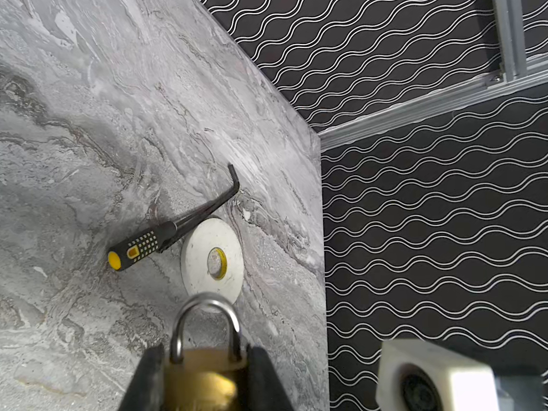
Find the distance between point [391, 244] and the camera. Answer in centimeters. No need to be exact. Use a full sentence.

Along the camera's viewing axis, point [391, 244] is 76 centimeters out.

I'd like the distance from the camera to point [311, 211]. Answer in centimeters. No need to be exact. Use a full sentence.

Point [311, 211] lies at roughly 76 centimeters from the camera.

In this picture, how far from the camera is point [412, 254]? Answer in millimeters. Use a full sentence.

The camera sees point [412, 254] at a depth of 730 millimeters.

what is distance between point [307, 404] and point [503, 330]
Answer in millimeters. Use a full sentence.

Taking depth into account, point [307, 404] and point [503, 330] are 334 millimeters apart.

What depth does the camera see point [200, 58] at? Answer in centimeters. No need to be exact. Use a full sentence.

The camera sees point [200, 58] at a depth of 50 centimeters.

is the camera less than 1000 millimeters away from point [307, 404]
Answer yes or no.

Yes

